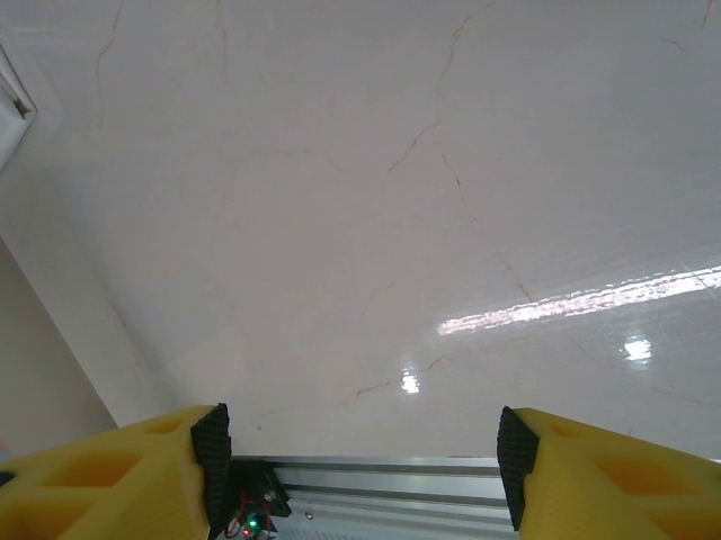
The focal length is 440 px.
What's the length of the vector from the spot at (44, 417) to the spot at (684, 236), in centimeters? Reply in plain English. Straight-line distance, the spot at (44, 417) to the spot at (684, 236): 82.8 cm.
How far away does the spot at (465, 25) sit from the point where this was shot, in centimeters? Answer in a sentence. From the viewpoint of this photo, the spot at (465, 25) is 22.0 cm away.
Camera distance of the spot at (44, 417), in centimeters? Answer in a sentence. The spot at (44, 417) has a depth from the camera of 67.5 cm.
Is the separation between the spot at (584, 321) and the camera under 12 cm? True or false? false
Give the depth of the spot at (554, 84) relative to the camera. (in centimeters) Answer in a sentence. The spot at (554, 84) appears at a camera distance of 21.0 cm.
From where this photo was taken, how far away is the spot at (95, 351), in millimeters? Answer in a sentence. The camera sees the spot at (95, 351) at a depth of 619 mm.
